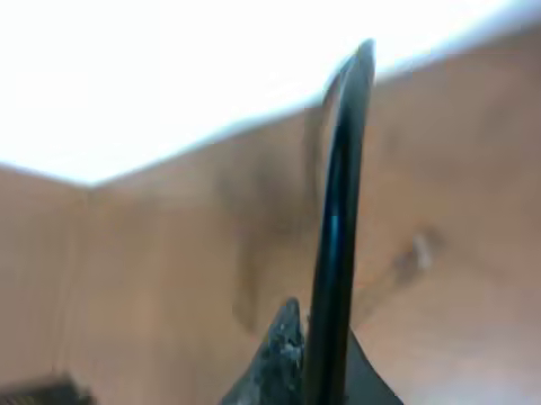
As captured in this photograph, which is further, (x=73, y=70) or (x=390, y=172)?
(x=73, y=70)

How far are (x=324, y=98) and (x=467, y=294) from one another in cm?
28.9

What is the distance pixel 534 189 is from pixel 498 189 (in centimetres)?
2.8

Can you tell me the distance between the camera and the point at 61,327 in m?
0.864

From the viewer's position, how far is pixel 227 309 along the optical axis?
1.692 ft

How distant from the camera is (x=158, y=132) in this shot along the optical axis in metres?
0.680

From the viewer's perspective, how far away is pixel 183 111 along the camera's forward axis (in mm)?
604

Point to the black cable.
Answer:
[337, 203]

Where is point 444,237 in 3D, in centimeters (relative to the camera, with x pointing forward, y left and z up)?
(33.6, -16.6, -3.4)

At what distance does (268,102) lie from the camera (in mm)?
541

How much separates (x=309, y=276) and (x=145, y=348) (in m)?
0.357

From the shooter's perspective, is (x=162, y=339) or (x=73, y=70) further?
(x=162, y=339)

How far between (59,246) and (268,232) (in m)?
0.637

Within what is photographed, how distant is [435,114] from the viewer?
364mm

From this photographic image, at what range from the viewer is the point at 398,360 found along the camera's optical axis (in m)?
0.343

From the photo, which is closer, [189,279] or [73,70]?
[73,70]

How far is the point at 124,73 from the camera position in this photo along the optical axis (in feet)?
1.663

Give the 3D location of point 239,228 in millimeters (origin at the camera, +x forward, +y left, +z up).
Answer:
(530, 43, -38)
